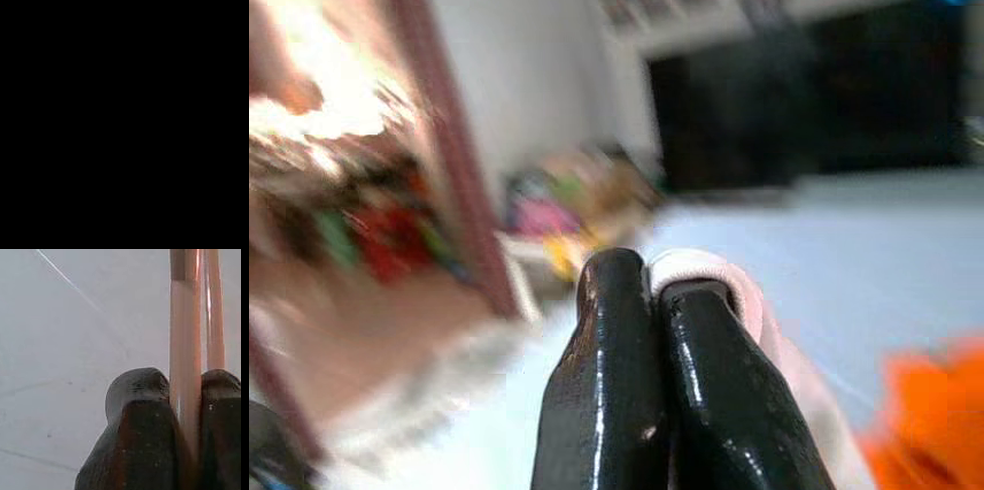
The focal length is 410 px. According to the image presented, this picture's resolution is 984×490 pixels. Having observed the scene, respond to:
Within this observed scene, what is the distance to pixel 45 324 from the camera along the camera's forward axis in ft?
0.638

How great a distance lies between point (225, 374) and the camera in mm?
90

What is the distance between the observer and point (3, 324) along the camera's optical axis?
7.33 inches

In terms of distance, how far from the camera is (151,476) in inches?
2.38

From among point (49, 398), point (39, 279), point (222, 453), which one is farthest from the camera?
point (39, 279)

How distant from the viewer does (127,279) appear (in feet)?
0.794

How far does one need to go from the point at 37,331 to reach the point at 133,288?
0.072 metres

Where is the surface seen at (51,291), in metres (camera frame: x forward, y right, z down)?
(0.213, -0.034, -0.039)

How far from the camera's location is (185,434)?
7.4 cm

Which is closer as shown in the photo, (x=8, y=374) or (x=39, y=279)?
(x=8, y=374)

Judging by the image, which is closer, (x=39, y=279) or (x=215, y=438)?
(x=215, y=438)

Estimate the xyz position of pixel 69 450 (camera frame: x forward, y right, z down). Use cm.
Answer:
(15.1, -1.9, 2.9)

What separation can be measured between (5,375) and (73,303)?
0.062 meters

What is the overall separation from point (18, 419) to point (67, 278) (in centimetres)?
9.8

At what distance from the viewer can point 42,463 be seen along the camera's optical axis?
0.144 metres

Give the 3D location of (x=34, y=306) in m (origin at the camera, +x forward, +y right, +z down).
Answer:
(0.202, -0.041, -0.030)

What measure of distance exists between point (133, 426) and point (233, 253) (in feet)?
0.910

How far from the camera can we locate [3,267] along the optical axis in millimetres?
215

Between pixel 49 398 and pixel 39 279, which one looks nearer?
pixel 49 398

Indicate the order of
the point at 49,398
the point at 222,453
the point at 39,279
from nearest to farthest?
the point at 222,453
the point at 49,398
the point at 39,279

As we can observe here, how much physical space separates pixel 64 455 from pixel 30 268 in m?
0.114

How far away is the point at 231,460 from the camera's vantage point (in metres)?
0.063

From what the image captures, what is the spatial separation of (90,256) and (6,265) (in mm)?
52
